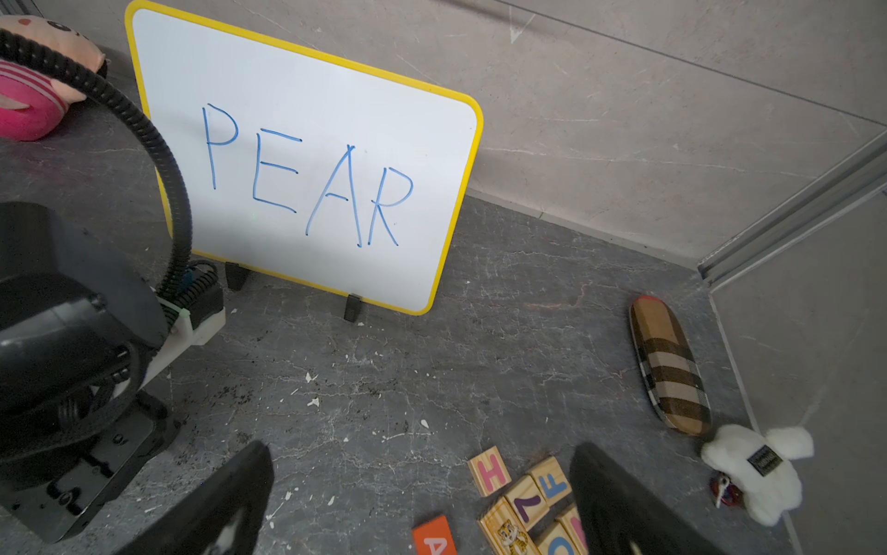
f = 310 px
Input: Along the hand's own axes, what displacement gets it to the yellow-framed whiteboard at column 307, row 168?
Output: Left by 11.5 centimetres, then up by 4.3 centimetres, then forward by 23.8 centimetres.
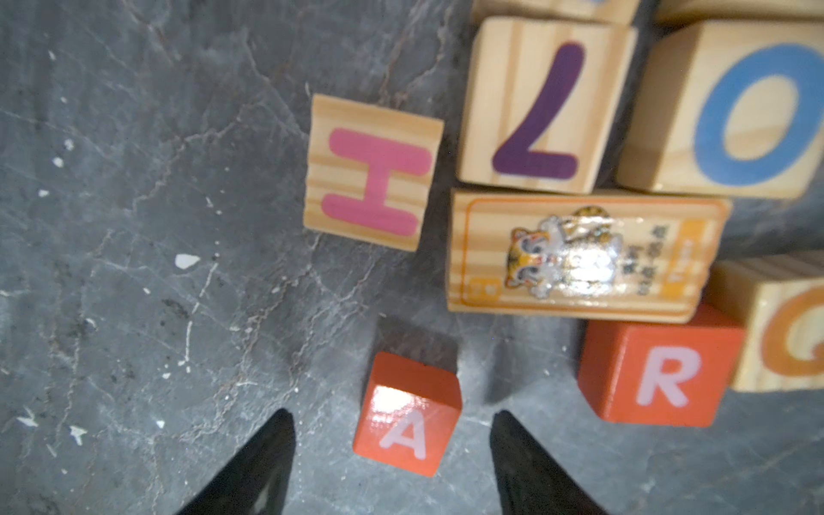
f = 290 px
Input: Along the hand's own axes, what displacement gets it to the block at column 408, row 415?
Output: Right by 0.3 centimetres, then up by 0.7 centimetres, then back by 0.3 centimetres.
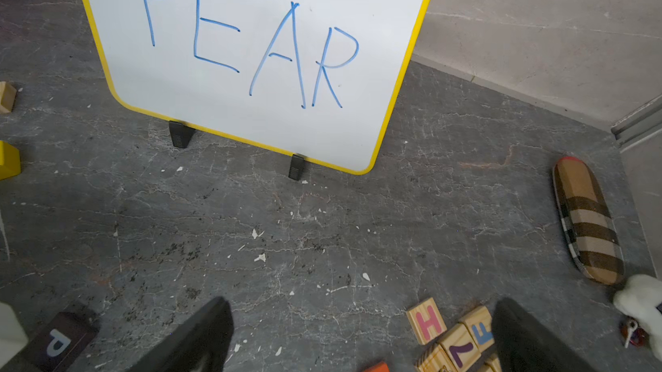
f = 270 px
Input: Along the hand's own axes, what displacement gets it to the whiteboard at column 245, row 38?
Output: Left by 11.5 centimetres, then up by 6.6 centimetres, then forward by 20.6 centimetres.
